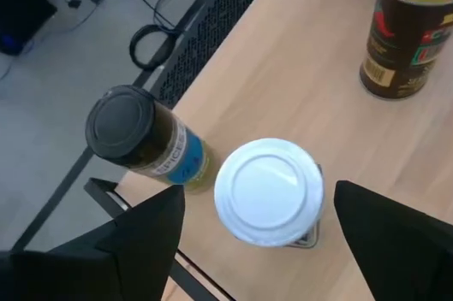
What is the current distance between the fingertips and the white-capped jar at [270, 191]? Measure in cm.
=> roughly 0.5 centimetres
